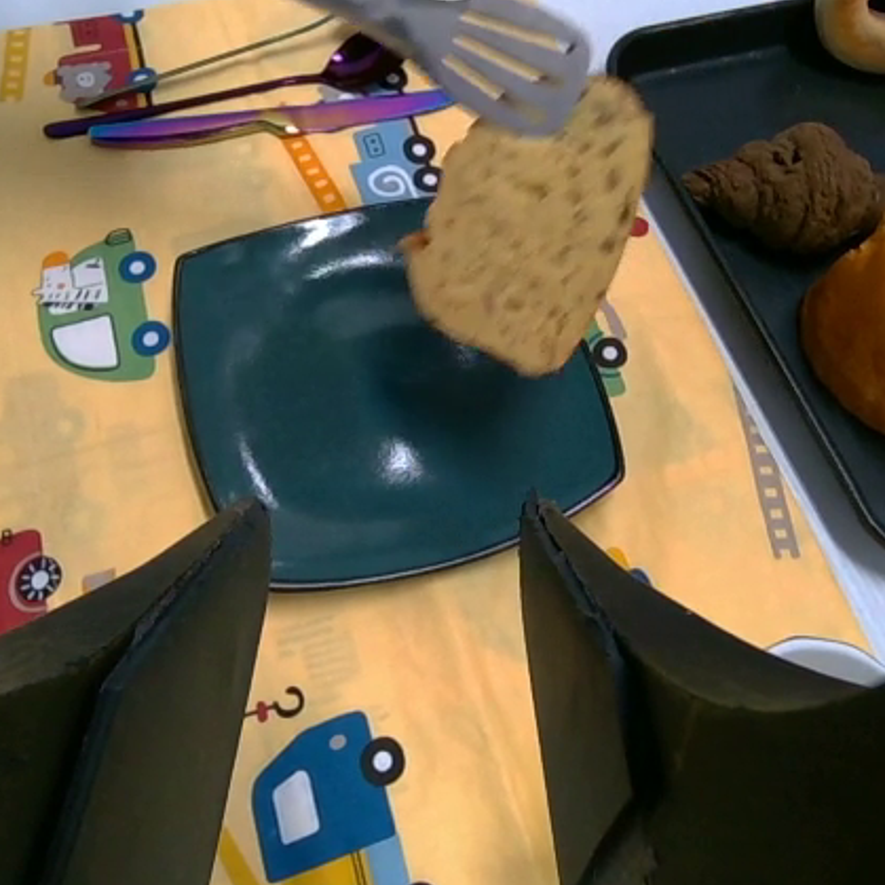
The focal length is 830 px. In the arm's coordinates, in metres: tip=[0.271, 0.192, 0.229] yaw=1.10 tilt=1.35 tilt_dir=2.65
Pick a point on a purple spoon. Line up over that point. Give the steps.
Purple spoon: pixel (360, 60)
Going straight down, the gripper lands at: (357, 698)
Gap right in the image ≈ -0.016 m
Gap up in the image ≈ 0.345 m
Image right, in the arm's axes = (cos(yaw), sin(yaw)) = (cos(1.10), sin(1.10)) = (0.454, 0.891)
Image up, in the arm's axes = (-sin(yaw), cos(yaw)) = (-0.891, 0.454)
Move = gap right × image right + gap up × image up = -0.016 × (0.454, 0.891) + 0.345 × (-0.891, 0.454) = (-0.315, 0.142) m
New position = tip + move = (0.271, 0.192) + (-0.315, 0.142) = (-0.044, 0.334) m
Distance to move = √((-0.315)² + 0.142²) = 0.346 m
Lined up to begin with (within 0.02 m)? 0.346 ≥ 0.02, so no
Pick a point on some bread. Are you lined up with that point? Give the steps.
Bread: pixel (516, 254)
Going straight down, the gripper lands at: (357, 698)
Gap right in the image ≈ 0.049 m
Gap up in the image ≈ 0.146 m
Image right, in the arm's axes = (cos(yaw), sin(yaw)) = (cos(1.10), sin(1.10)) = (0.454, 0.891)
Image up, in the arm's axes = (-sin(yaw), cos(yaw)) = (-0.891, 0.454)
Move = gap right × image right + gap up × image up = 0.049 × (0.454, 0.891) + 0.146 × (-0.891, 0.454) = (-0.108, 0.110) m
New position = tip + move = (0.271, 0.192) + (-0.108, 0.110) = (0.163, 0.302) m
Distance to move = √((-0.108)² + 0.110²) = 0.154 m
Lined up (within 0.02 m)? 0.154 ≥ 0.02, so no
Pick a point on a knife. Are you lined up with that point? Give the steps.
Knife: pixel (328, 117)
Going straight down, the gripper lands at: (357, 698)
Gap right in the image ≈ -0.032 m
Gap up in the image ≈ 0.312 m
Image right, in the arm's axes = (cos(yaw), sin(yaw)) = (cos(1.10), sin(1.10)) = (0.454, 0.891)
Image up, in the arm's axes = (-sin(yaw), cos(yaw)) = (-0.891, 0.454)
Move = gap right × image right + gap up × image up = -0.032 × (0.454, 0.891) + 0.312 × (-0.891, 0.454) = (-0.293, 0.113) m
New position = tip + move = (0.271, 0.192) + (-0.293, 0.113) = (-0.022, 0.305) m
Distance to move = √((-0.293)² + 0.113²) = 0.314 m
Lined up (within 0.02 m)? 0.314 ≥ 0.02, so no
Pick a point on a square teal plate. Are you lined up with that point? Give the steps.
Square teal plate: pixel (393, 446)
Going straight down, the gripper lands at: (357, 698)
Gap right in the image ≈ 0.011 m
Gap up in the image ≈ 0.104 m
Image right, in the arm's axes = (cos(yaw), sin(yaw)) = (cos(1.10), sin(1.10)) = (0.454, 0.891)
Image up, in the arm's axes = (-sin(yaw), cos(yaw)) = (-0.891, 0.454)
Move = gap right × image right + gap up × image up = 0.011 × (0.454, 0.891) + 0.104 × (-0.891, 0.454) = (-0.088, 0.057) m
New position = tip + move = (0.271, 0.192) + (-0.088, 0.057) = (0.183, 0.249) m
Distance to move = √((-0.088)² + 0.057²) = 0.105 m
Lined up (within 0.02 m)? 0.105 ≥ 0.02, so no
